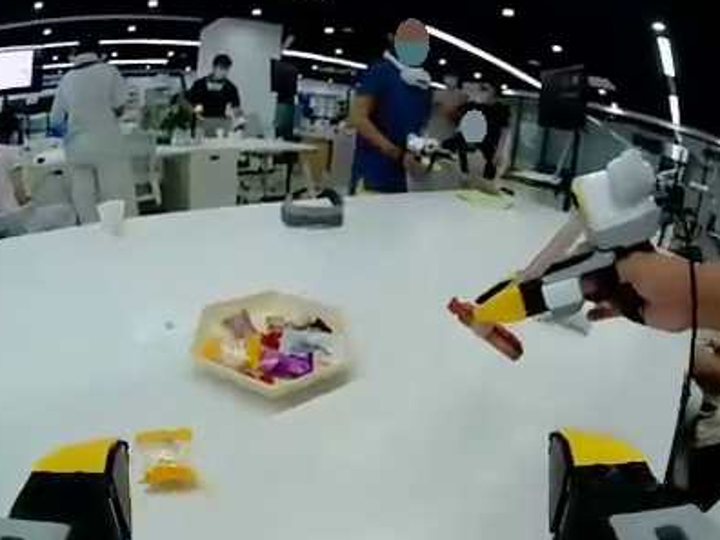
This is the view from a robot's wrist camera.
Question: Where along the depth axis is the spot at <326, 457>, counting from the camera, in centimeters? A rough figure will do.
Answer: 33 cm

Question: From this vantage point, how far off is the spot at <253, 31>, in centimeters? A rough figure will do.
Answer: 498 cm

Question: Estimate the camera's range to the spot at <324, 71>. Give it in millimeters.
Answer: 5606 mm

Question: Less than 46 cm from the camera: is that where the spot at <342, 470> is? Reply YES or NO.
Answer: YES

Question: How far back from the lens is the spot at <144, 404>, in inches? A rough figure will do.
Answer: 14 in

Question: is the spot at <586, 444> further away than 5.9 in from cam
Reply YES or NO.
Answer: NO

